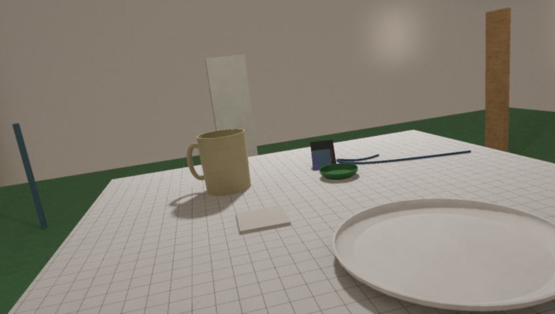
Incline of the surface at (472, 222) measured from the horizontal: 0°
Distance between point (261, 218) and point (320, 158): 28 centimeters
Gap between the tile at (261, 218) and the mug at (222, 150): 11 centimeters
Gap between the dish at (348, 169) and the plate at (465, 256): 18 centimeters
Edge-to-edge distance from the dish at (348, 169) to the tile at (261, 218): 14 centimeters
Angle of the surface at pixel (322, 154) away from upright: 41°
